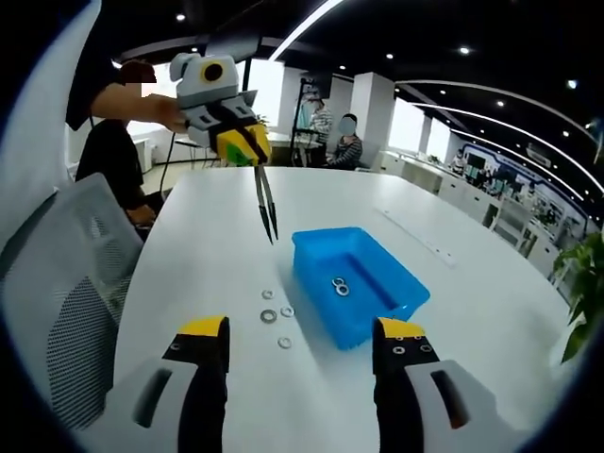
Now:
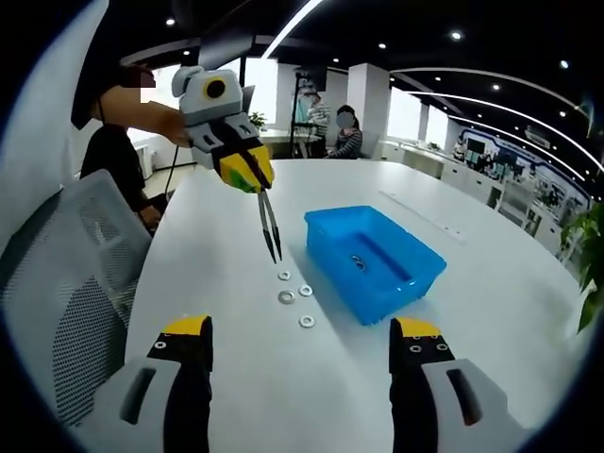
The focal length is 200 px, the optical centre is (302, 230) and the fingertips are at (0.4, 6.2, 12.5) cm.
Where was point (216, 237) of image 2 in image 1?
[207, 243]
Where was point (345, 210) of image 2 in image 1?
[333, 232]
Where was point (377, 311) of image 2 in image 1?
[355, 337]
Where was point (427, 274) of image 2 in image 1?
[410, 303]
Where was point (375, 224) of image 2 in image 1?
[362, 246]
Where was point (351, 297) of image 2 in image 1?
[331, 322]
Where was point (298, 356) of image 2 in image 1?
[275, 375]
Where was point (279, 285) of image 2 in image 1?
[263, 303]
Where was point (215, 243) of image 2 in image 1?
[205, 250]
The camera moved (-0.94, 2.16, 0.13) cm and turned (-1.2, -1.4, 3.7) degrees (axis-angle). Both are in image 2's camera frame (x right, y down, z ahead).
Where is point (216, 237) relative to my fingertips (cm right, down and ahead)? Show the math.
In image 1: (207, 243)
Lens distortion: too large to triangulate
Depth by eye ≈ 29.8 cm
Right of the camera ≈ -13.8 cm
Down from the camera ≈ 1.1 cm
From the fingertips = (right, down, depth) - fingertips = (-13.8, 1.1, 29.8) - (0.4, 6.2, 12.5) = (-14.2, -5.1, 17.3) cm
Between the fingers? no
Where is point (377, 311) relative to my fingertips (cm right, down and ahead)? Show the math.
In image 1: (355, 337)
Lens distortion: too large to triangulate
Depth by eye ≈ 16.2 cm
Right of the camera ≈ 6.7 cm
Down from the camera ≈ 7.4 cm
From the fingertips = (right, down, depth) - fingertips = (6.7, 7.4, 16.2) - (0.4, 6.2, 12.5) = (6.3, 1.2, 3.7) cm
Between the fingers? no
